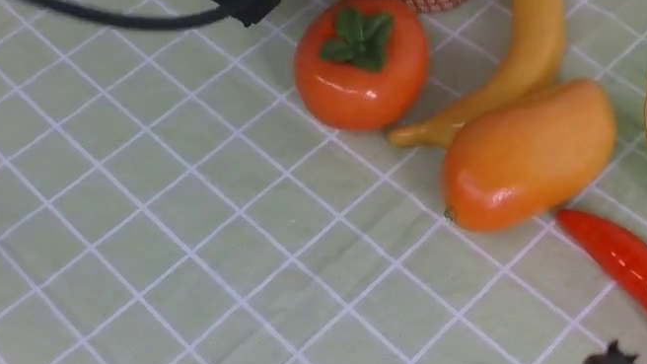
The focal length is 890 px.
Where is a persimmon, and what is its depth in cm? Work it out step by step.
Location: (362, 57)
Opposite edges: (295, 59), (428, 67)
Size in the image = √((428 - 295)² + (67 - 59)²) = 133 px
Actual size ≈ 8.3 cm
Depth = focal length × actual size / size in the image = 890 × 8.3 / 133 = 55.5 cm
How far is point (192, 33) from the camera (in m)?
0.644
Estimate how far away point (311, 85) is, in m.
0.554
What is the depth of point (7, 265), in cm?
55.1
